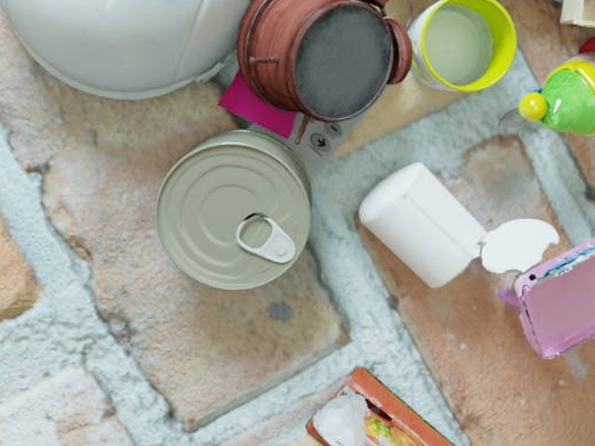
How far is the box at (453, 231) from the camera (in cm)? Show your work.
Opposite edges: (373, 187), (538, 263)
Physical size ≈ 16.1 cm
Size in pixels = sqrt((538 - 373)^2 + (263 - 187)^2) = 182 px
Focal length ≈ 1060 px
Depth = focal length * physical size / size in pixels = 1060 * 16.1 / 182 = 93.8 cm
